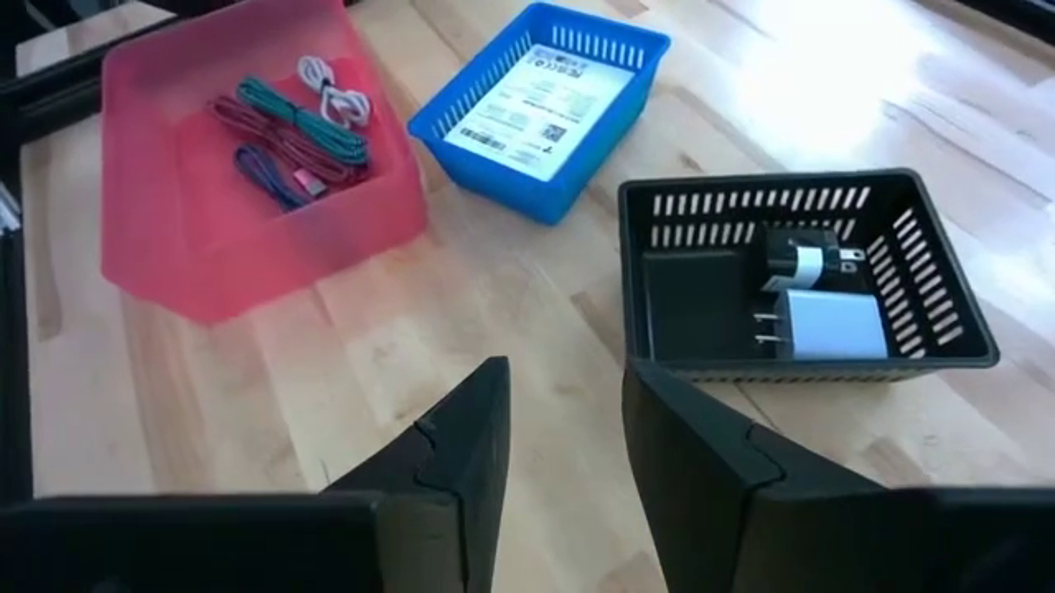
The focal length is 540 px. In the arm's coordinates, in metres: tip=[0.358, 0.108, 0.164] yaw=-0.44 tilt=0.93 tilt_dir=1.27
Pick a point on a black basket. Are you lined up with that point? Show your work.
Black basket: pixel (689, 219)
Going straight down, the gripper lands at: (615, 522)
Error right in the picture ≈ 0.057 m
Error up in the picture ≈ 0.156 m
Picture right, in the arm's axes = (cos(yaw), sin(yaw)) = (cos(-0.44), sin(-0.44)) = (0.905, -0.426)
Picture up, in the arm's axes = (-sin(yaw), cos(yaw)) = (0.426, 0.905)
Move = error right × picture right + error up × picture up = 0.057 × (0.905, -0.426) + 0.156 × (0.426, 0.905) = (0.118, 0.117) m
New position = tip + move = (0.358, 0.108) + (0.118, 0.117) = (0.476, 0.225) m
Distance to move = √(0.118² + 0.117²) = 0.166 m
Lined up (within 0.02 m)? 0.166 ≥ 0.02, so no
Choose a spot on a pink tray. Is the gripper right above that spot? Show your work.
Pink tray: pixel (177, 229)
Going straight down, the gripper lands at: (615, 522)
Error right in the picture ≈ -0.294 m
Error up in the picture ≈ 0.199 m
Picture right, in the arm's axes = (cos(yaw), sin(yaw)) = (cos(-0.44), sin(-0.44)) = (0.905, -0.426)
Picture up, in the arm's axes = (-sin(yaw), cos(yaw)) = (0.426, 0.905)
Move = error right × picture right + error up × picture up = -0.294 × (0.905, -0.426) + 0.199 × (0.426, 0.905) = (-0.181, 0.305) m
New position = tip + move = (0.358, 0.108) + (-0.181, 0.305) = (0.177, 0.413) m
Distance to move = √((-0.181)² + 0.305²) = 0.355 m
Lined up (within 0.02 m)? 0.355 ≥ 0.02, so no
